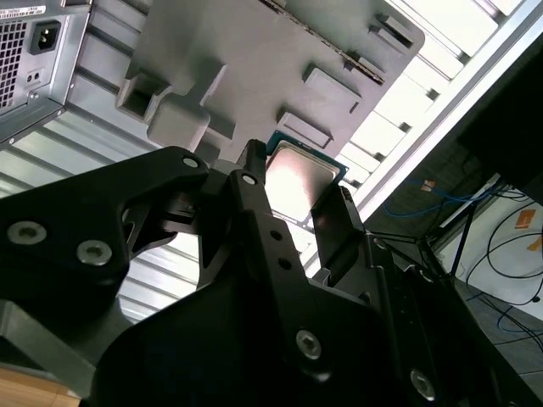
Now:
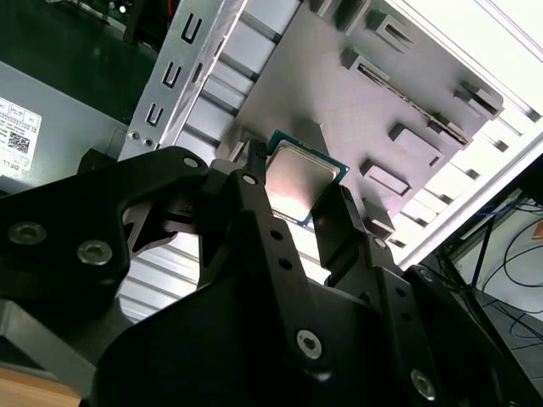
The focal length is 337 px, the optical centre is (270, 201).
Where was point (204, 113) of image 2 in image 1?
[98, 53]
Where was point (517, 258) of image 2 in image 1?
[500, 248]
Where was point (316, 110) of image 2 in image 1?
[219, 49]
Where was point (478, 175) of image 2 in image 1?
[409, 127]
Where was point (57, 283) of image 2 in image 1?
on the gripper
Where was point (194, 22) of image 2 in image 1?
out of view
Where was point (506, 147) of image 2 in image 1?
[438, 94]
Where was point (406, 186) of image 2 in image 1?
[328, 137]
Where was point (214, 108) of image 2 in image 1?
[107, 47]
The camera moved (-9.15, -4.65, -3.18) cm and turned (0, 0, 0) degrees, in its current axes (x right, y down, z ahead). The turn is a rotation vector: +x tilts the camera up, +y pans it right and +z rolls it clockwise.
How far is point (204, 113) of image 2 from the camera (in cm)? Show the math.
Same point in image 1: (98, 53)
Lens distortion: small
Corrected for the turn = (98, 53) rotated by (0, 0, 0) degrees = (98, 53)
Disparity in x = 98 - 204 = -106 px
Pixels from centre = 98 - 270 = -172 px
Depth = (focal length * move right - pixels from centre * move ahead) / disparity = (337 * (-9.15) - (-172) * (-3.18)) / (-106) = (-3083.55 - 546.96) / (-106) = -3630.51 / (-106) = 34.3 cm
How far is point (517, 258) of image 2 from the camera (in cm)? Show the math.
Same point in image 1: (500, 248)
Lens distortion: small
Corrected for the turn = (500, 248) rotated by (0, 0, 0) degrees = (500, 248)
Disparity in x = 500 - 517 = -17 px
Pixels from centre = 500 - 270 = 230 px
Depth = (focal length * move right - pixels from centre * move ahead) / disparity = (337 * (-9.15) - 230 * (-3.18)) / (-17) = (-3083.55 - (-731.4)) / (-17) = -2352.15 / (-17) = 138.4 cm
